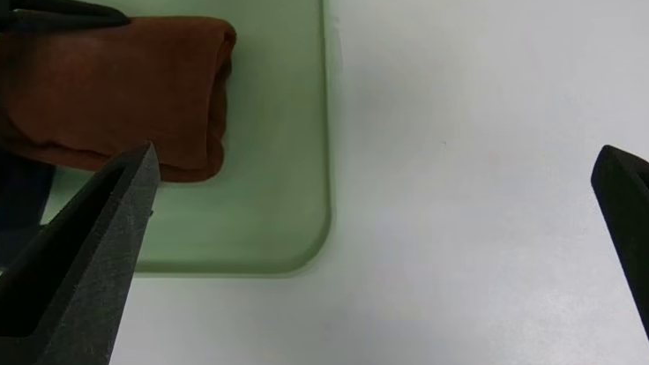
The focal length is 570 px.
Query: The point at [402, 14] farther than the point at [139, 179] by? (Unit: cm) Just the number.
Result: 19.7
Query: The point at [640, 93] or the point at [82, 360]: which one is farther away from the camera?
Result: point at [640, 93]
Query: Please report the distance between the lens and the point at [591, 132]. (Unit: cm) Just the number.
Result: 29.3
